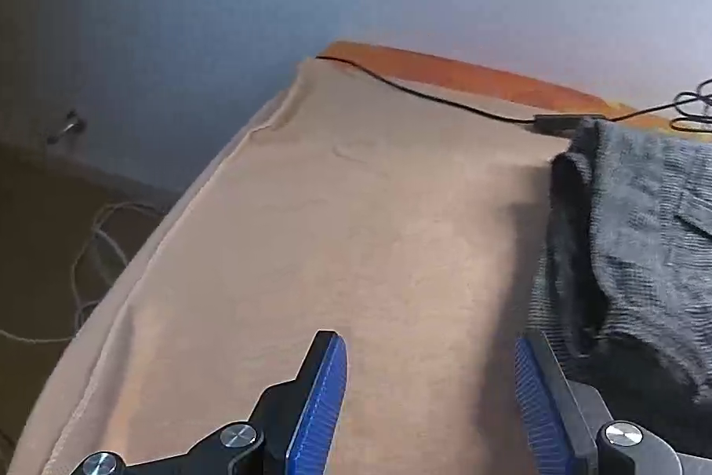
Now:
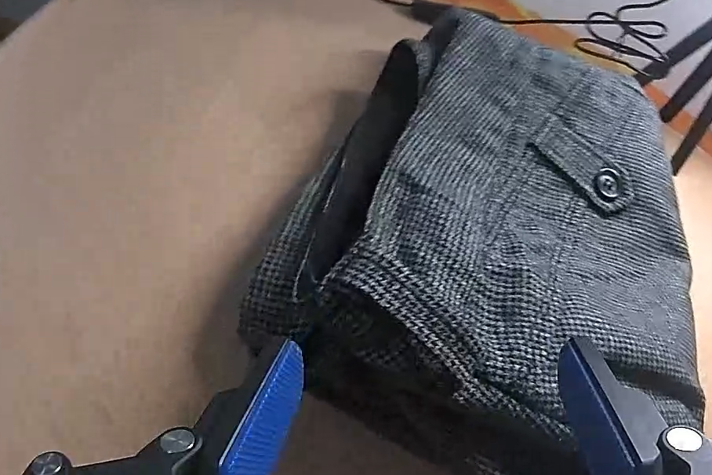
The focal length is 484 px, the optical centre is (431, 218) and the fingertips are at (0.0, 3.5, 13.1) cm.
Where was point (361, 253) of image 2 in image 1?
[619, 312]
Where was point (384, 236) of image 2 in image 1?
[621, 300]
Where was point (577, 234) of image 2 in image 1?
out of view
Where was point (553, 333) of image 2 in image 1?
out of view
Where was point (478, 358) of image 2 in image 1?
[705, 369]
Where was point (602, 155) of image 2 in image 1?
out of view
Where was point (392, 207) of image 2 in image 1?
[612, 281]
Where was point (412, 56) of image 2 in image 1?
[573, 167]
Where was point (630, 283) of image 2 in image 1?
out of view
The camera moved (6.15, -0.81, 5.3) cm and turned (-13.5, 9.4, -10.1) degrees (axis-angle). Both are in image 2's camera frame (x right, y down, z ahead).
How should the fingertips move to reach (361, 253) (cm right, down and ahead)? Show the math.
Match in image 1: (619, 312)
Lens distortion: too large to triangulate
Depth ≈ 15.0 cm
Right of the camera = (x - centre x) × depth / focal length = (361 - 431) × 15.0 / 484 = -2.2 cm
Down from the camera = (y - centre y) × depth / focal length = (253 - 218) × 15.0 / 484 = 1.1 cm
From the fingertips = (right, down, depth) - fingertips = (-2.2, 1.1, 15.0) - (0.0, 3.5, 13.1) = (-2.2, -2.4, 1.9) cm
Is that point where the fingertips would close? no
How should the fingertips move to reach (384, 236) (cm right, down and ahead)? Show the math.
Match in image 1: (621, 300)
Lens distortion: too large to triangulate
Depth ≈ 16.4 cm
Right of the camera = (x - centre x) × depth / focal length = (384 - 431) × 16.4 / 484 = -1.6 cm
Down from the camera = (y - centre y) × depth / focal length = (236 - 218) × 16.4 / 484 = 0.6 cm
From the fingertips = (right, down, depth) - fingertips = (-1.6, 0.6, 16.4) - (0.0, 3.5, 13.1) = (-1.6, -2.9, 3.3) cm
Is that point where the fingertips would close? no
